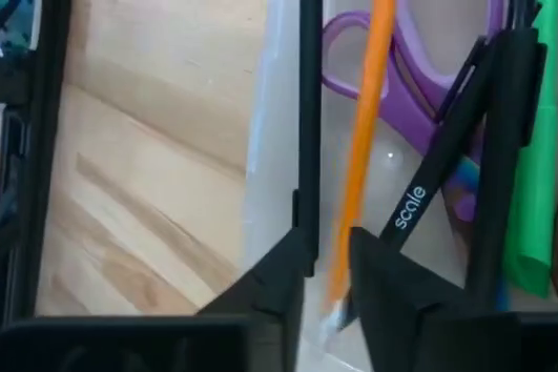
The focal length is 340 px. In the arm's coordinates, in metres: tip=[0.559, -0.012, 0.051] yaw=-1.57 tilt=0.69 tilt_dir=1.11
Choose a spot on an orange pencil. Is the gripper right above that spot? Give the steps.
Orange pencil: at (380, 29)
Spot straight below the gripper: (394, 224)
Offset right in the image ≈ 0.000 m
Offset up in the image ≈ 0.079 m
Image right, in the arm's axes = (cos(yaw), sin(yaw)) = (cos(-1.57), sin(-1.57)) = (0.001, -1.000)
Image up, in the arm's axes = (-sin(yaw), cos(yaw)) = (1.000, 0.001)
Move = offset right · image right + offset up · image up = 0.000 · (0.001, -1.000) + 0.079 · (1.000, 0.001) = (0.079, 0.000) m
Target = tip + move = (0.559, -0.012) + (0.079, 0.000) = (0.638, -0.012) m
Distance to move = √(0.079² + 0.000²) = 0.079 m
Lined up (within 0.02 m)? 0.079 ≥ 0.02, so no
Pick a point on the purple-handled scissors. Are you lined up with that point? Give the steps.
Purple-handled scissors: at (409, 104)
Spot straight below the gripper: (394, 224)
Offset right in the image ≈ 0.010 m
Offset up in the image ≈ 0.050 m
Image right, in the arm's axes = (cos(yaw), sin(yaw)) = (cos(-1.57), sin(-1.57)) = (0.001, -1.000)
Image up, in the arm's axes = (-sin(yaw), cos(yaw)) = (1.000, 0.001)
Move = offset right · image right + offset up · image up = 0.010 · (0.001, -1.000) + 0.050 · (1.000, 0.001) = (0.050, -0.010) m
Target = tip + move = (0.559, -0.012) + (0.050, -0.010) = (0.609, -0.022) m
Distance to move = √(0.050² + (-0.010)²) = 0.051 m
Lined up (within 0.02 m)? 0.051 ≥ 0.02, so no
